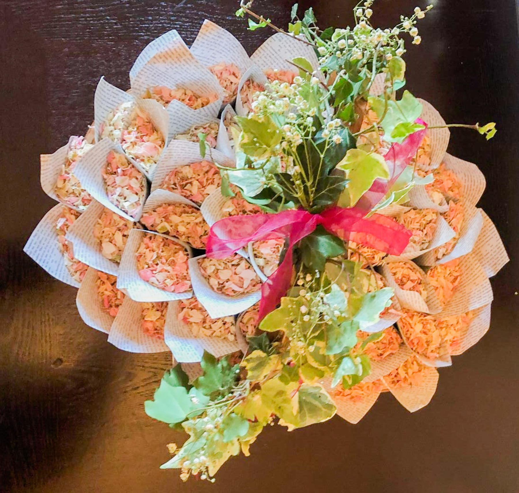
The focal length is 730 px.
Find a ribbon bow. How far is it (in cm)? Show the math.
Pixel: (308, 223)
Edge pixels: (208, 255), (424, 134)
Span in pixels = sqrt((424 - 208)^2 + (255 - 134)^2) = 248 px
Real span: about 20.0 cm
Distance = focal length * real span / span in pixels = 730 * 20.0 / 248 = 58.9 cm
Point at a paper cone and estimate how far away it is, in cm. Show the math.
Pixel: (119, 97)
Edge pixels: (95, 89), (167, 143)
Span in pixels = sqrt((167 - 95)^2 + (143 - 89)^2) = 90 px
Real span: about 8.6 cm
Distance = focal length * real span / span in pixels = 730 * 8.6 / 90 = 69.8 cm
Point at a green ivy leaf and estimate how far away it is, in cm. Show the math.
Pixel: (174, 403)
Edge pixels: (144, 407), (208, 398)
Span in pixels = sqrt((208 - 144)^2 + (407 - 398)^2) = 65 px
Real span: about 5.2 cm
Distance = focal length * real span / span in pixels = 730 * 5.2 / 65 = 58.4 cm
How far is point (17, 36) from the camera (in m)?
0.838
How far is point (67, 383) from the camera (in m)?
0.836
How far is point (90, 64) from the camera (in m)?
0.841
